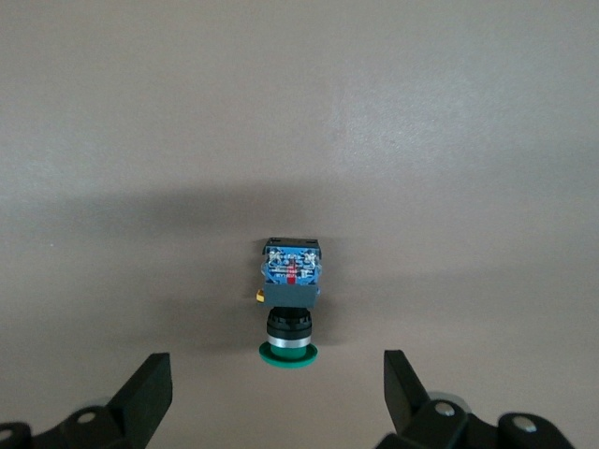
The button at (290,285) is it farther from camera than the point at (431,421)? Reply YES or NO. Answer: YES
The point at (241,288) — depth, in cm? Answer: Depth: 24.6 centimetres.
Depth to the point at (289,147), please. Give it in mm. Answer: Maybe 231 millimetres.
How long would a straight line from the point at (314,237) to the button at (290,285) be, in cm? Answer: About 4.1 centimetres.
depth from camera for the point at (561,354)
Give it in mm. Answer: Depth: 251 millimetres.
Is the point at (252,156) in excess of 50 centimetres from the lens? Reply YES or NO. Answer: NO
